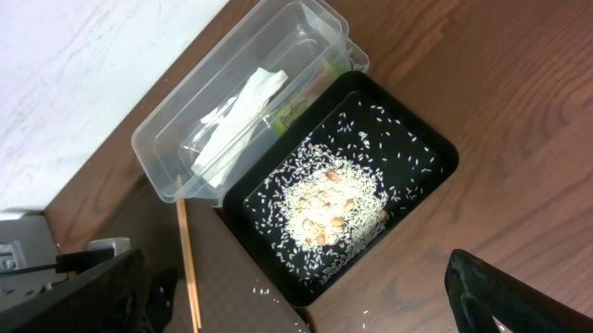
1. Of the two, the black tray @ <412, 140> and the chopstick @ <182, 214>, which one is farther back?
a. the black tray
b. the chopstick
b
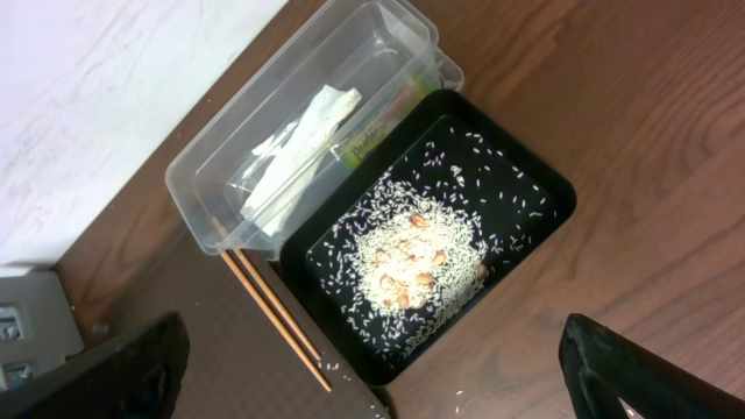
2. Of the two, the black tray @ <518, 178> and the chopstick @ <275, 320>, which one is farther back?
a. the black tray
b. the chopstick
b
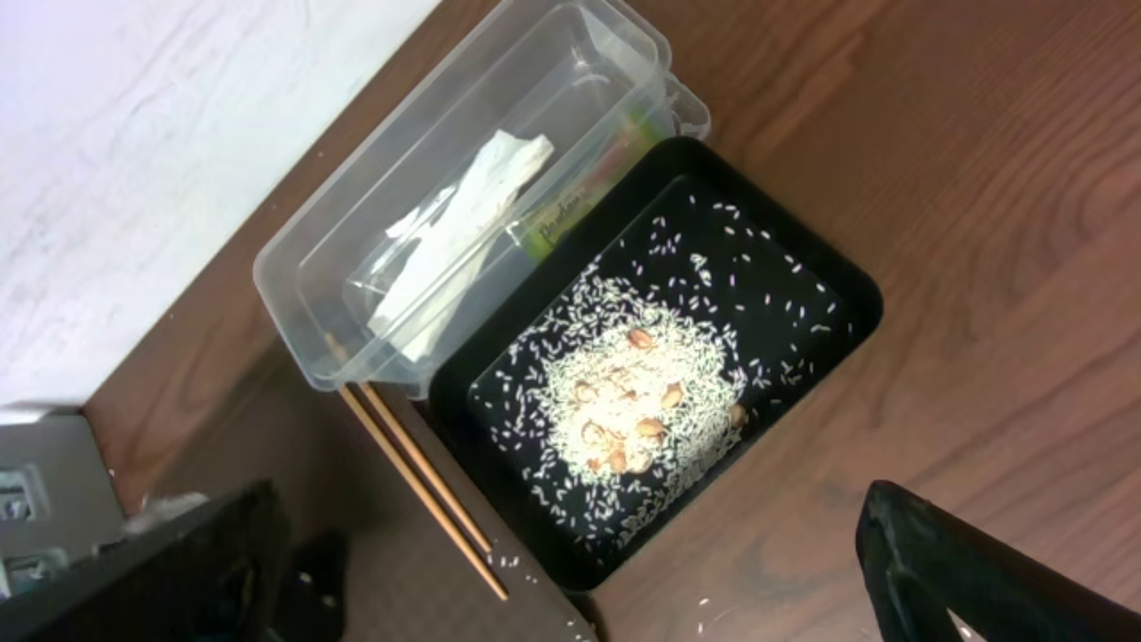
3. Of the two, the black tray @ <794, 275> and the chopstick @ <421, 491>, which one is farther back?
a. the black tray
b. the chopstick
b
